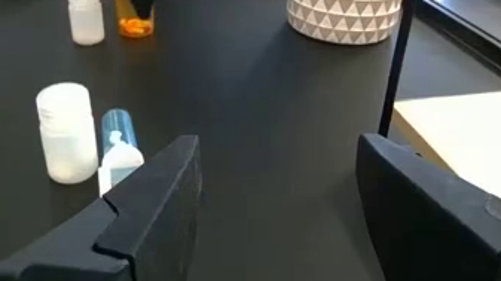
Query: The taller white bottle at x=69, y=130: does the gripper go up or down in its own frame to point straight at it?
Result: down
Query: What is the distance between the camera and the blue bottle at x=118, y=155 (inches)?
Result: 11.3 inches
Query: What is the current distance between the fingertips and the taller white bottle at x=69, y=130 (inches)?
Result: 8.8 inches
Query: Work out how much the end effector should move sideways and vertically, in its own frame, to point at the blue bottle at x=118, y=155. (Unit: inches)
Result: 3.4 inches to the left; 3.5 inches down
